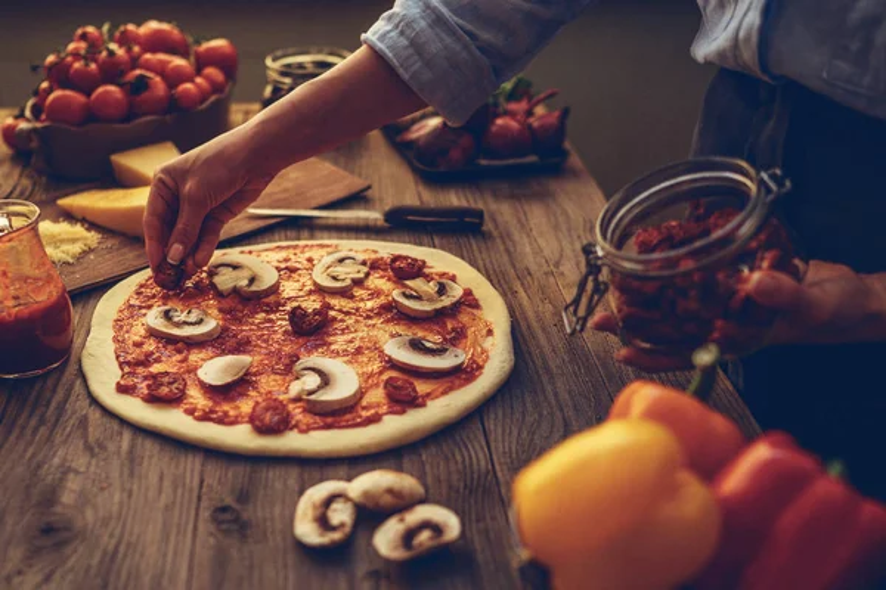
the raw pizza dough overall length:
12 inches
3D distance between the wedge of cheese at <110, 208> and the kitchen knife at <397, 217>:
10 inches
